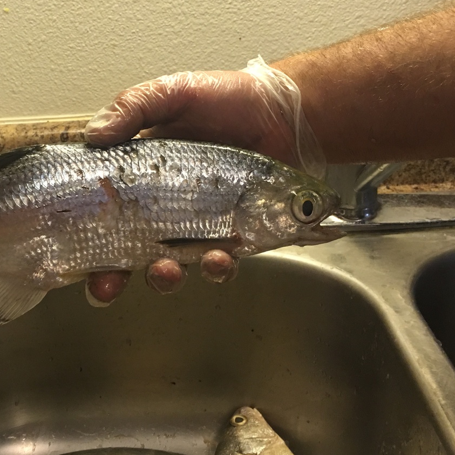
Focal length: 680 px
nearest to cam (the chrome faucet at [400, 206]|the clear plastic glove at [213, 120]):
The clear plastic glove
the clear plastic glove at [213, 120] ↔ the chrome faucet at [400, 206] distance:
18.2 cm
